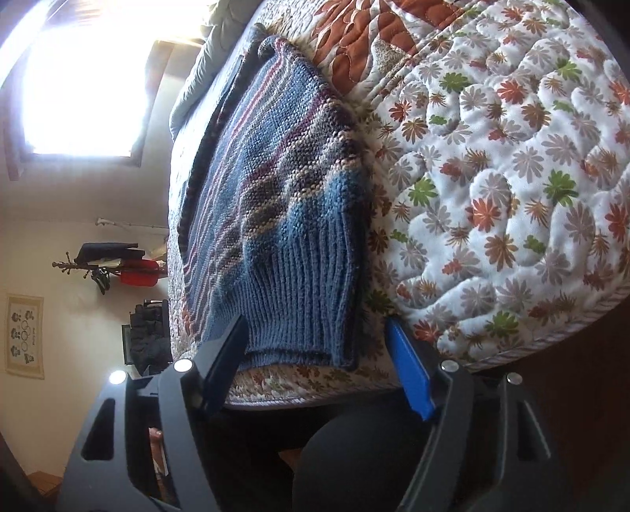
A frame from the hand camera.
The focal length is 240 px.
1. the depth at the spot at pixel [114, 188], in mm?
1917 mm
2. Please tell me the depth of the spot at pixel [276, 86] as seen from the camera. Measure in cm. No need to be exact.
19 cm
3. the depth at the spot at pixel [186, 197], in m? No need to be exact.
0.45 m
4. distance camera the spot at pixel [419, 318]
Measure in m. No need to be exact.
0.10 m
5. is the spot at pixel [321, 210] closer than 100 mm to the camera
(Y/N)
N
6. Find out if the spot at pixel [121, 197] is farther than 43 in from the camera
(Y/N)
Y
